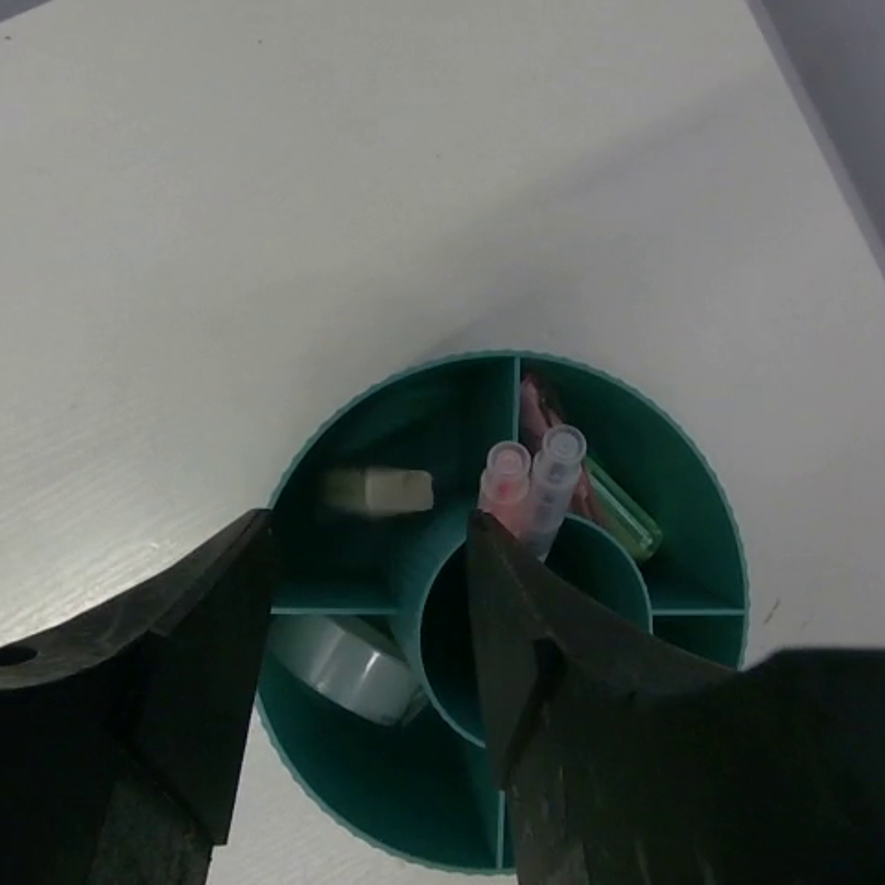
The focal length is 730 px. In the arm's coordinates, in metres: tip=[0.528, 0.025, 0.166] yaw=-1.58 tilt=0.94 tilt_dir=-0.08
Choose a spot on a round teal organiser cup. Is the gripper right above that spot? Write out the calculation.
Round teal organiser cup: at (410, 788)
Where the gripper would land: (347, 507)
Gap right in the picture ~ 0.019 m
Gap up in the picture ~ -0.088 m
Picture right, in the arm's axes = (cos(yaw), sin(yaw)) = (cos(-1.58), sin(-1.58)) = (-0.009, -1.000)
Picture up, in the arm's axes = (-sin(yaw), cos(yaw)) = (1.000, -0.009)
Move = gap right * picture right + gap up * picture up = 0.019 * (-0.009, -1.000) + (-0.088) * (1.000, -0.009) = (-0.088, -0.018) m
New position = tip + move = (0.528, 0.025) + (-0.088, -0.018) = (0.440, 0.007) m
Length of the move = sqrt((-0.088)**2 + (-0.018)**2) = 0.090 m
Lined up (within 0.02 m)? 0.090 >= 0.02, so no
